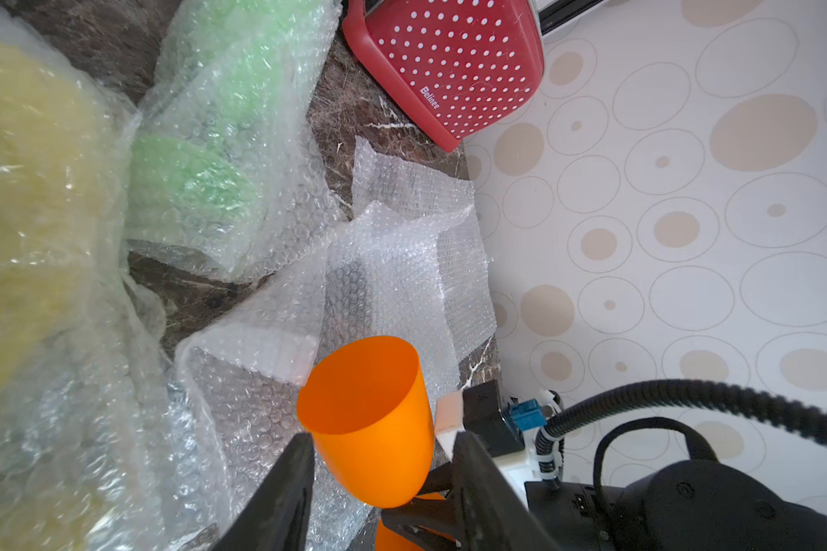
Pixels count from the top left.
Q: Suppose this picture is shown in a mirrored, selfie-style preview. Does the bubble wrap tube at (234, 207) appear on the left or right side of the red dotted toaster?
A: Right
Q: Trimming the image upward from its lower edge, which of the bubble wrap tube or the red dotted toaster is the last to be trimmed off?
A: The red dotted toaster
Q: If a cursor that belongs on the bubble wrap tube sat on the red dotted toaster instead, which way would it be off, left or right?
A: Right
